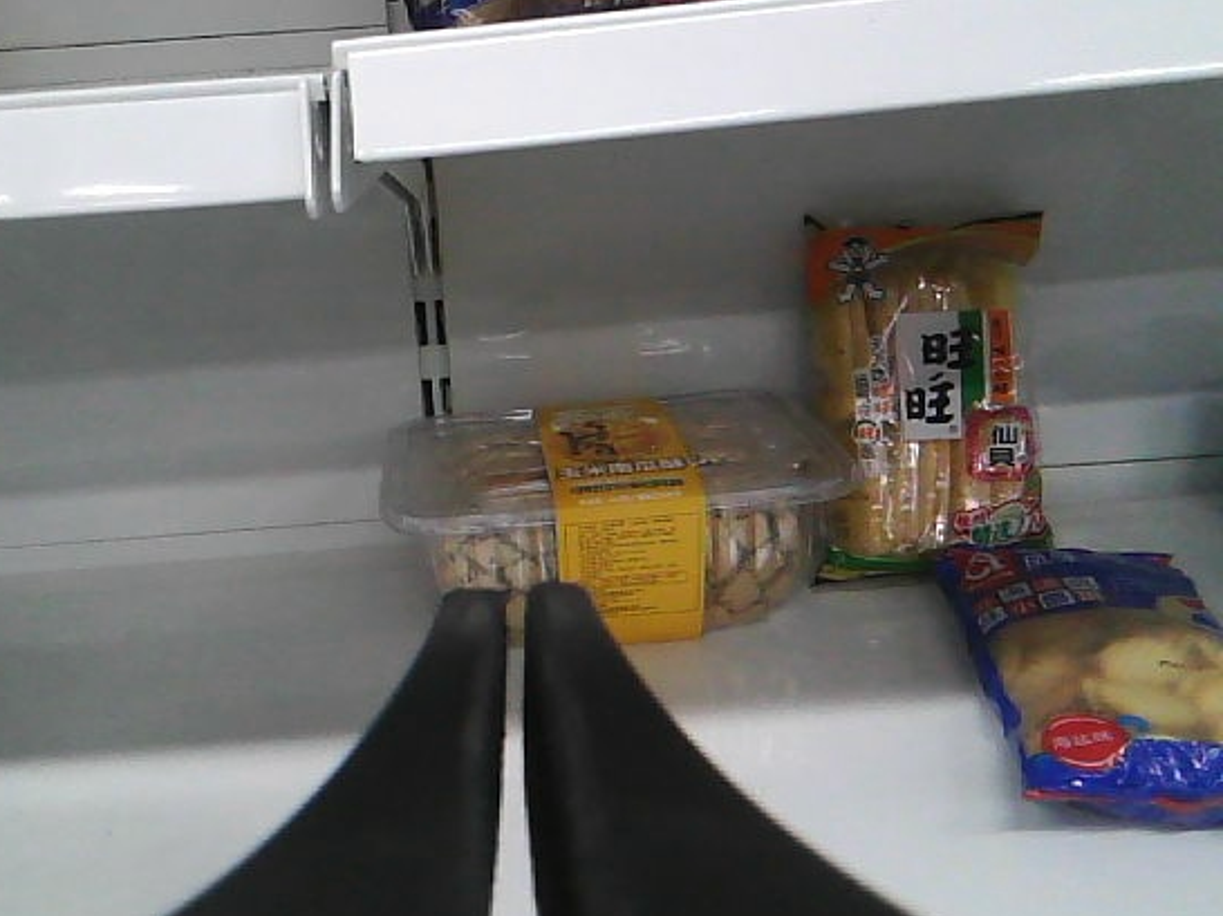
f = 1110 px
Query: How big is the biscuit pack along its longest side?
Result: 20.8 cm
